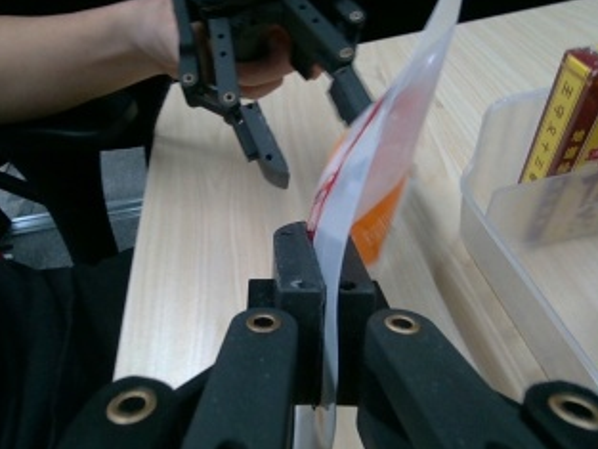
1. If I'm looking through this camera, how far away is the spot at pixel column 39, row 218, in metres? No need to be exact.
1.35
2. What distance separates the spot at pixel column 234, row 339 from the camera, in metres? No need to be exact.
0.07
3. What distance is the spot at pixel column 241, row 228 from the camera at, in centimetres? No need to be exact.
33
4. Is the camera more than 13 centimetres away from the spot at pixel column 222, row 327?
yes
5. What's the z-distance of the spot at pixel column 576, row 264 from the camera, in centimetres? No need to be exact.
27
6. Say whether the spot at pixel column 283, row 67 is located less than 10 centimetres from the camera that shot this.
no
